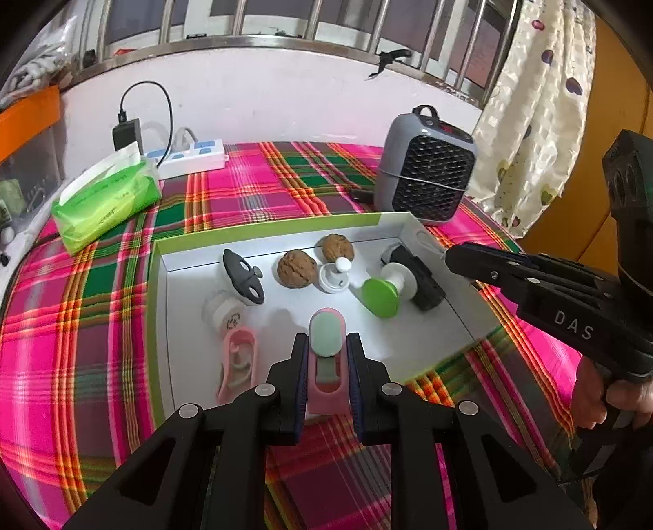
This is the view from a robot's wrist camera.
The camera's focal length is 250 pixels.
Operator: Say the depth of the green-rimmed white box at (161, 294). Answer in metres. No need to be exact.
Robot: roughly 0.15 metres
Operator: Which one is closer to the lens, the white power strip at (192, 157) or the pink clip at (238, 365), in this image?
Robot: the pink clip
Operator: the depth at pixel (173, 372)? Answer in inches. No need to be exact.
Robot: roughly 5 inches
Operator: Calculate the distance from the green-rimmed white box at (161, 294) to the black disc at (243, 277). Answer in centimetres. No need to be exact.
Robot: roughly 7 centimetres
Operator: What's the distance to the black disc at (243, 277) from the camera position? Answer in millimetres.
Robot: roughly 164 millimetres
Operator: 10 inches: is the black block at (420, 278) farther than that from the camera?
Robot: no
